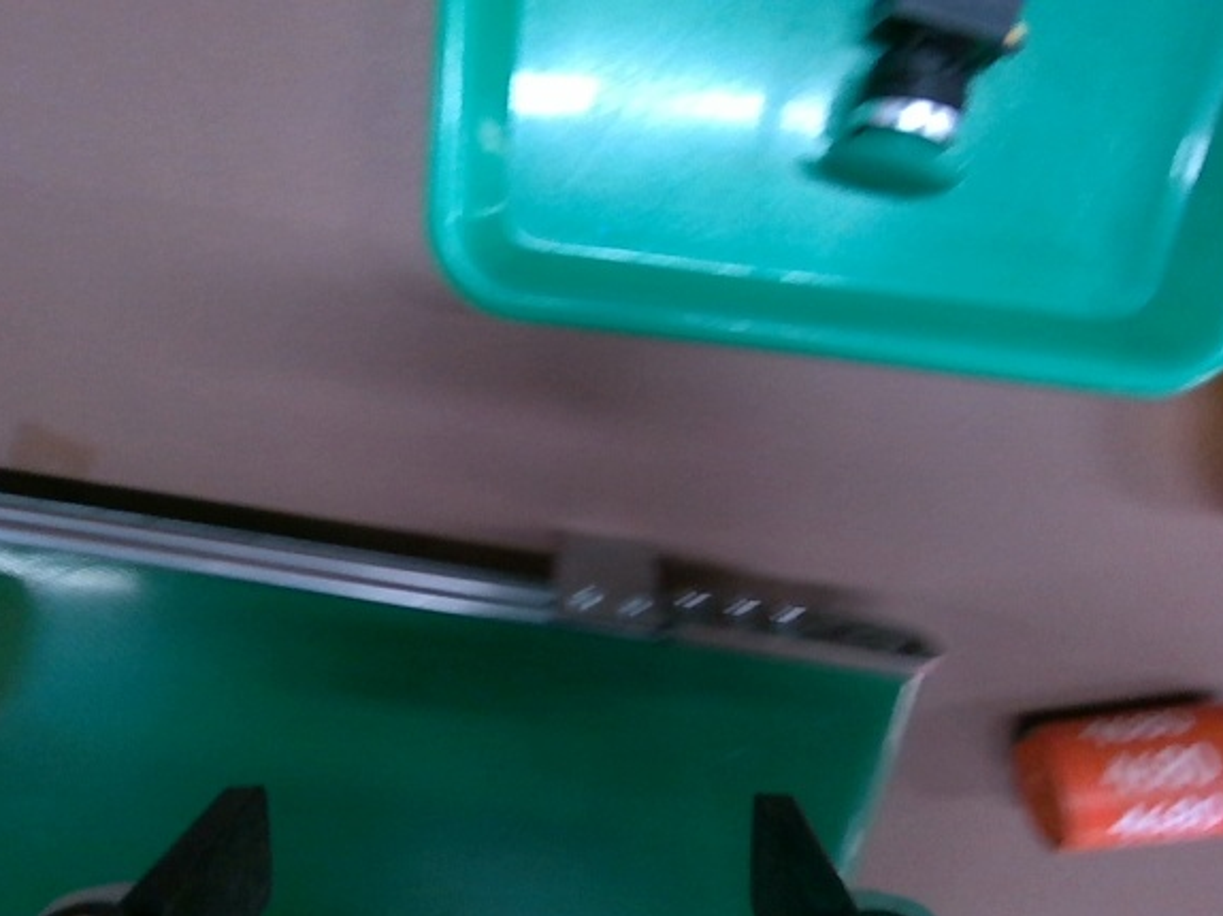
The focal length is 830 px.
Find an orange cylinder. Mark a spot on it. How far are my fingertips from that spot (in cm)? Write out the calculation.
Where the fingertips would meet: pixel (517, 814), depth ≈ 16.4 cm
Orange cylinder: pixel (1138, 774), depth ≈ 29.7 cm
Ahead = object depth - fingertip depth = 29.7 - 16.4 = 13.3 cm
Right of the fingertips ≈ 21.7 cm
Down from the fingertips ≈ 3.5 cm
Distance = sqrt(ahead^2 + right^2 + down^2) = sqrt(13.3^2 + 21.7^2 + 3.5^2) = 25.7 cm
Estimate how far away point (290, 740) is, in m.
0.253
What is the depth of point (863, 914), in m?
0.111
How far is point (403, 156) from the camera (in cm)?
26.2
